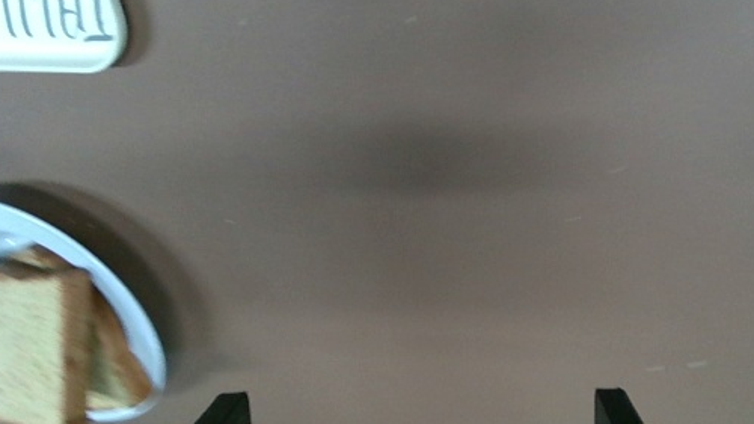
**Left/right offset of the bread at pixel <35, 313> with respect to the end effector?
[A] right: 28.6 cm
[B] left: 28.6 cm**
[B] left: 28.6 cm

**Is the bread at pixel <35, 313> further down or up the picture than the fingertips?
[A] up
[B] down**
[A] up

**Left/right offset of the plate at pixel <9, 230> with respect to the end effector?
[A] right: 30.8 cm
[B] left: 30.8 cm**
[B] left: 30.8 cm

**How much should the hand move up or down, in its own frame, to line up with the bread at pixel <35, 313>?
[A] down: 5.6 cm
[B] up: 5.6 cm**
[A] down: 5.6 cm

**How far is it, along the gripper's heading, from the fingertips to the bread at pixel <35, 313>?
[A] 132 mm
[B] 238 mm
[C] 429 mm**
[B] 238 mm

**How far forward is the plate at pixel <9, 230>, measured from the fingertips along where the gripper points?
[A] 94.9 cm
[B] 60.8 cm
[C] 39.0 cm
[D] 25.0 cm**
[D] 25.0 cm

